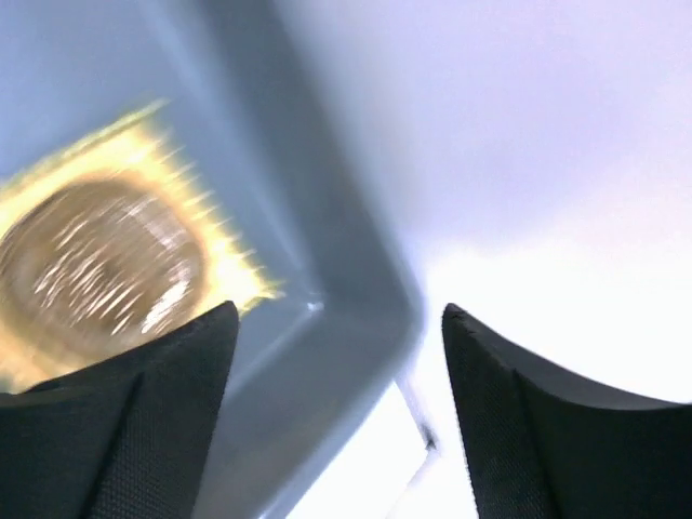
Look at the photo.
Query: Of the spot at pixel <500, 489> and the spot at pixel <273, 313>, which has the smaller depth?
Result: The spot at pixel <500, 489> is the nearer one.
Query: What depth does the camera see the spot at pixel <240, 402> at?
Result: Close to 17.0 inches.
Query: Seen from the camera, which is farther off, the spot at pixel <599, 396> or the spot at pixel <154, 366>?
Result: The spot at pixel <154, 366> lies farther out.
Query: distance camera the spot at pixel <481, 217>
Result: The spot at pixel <481, 217> sits about 15.3 inches away.
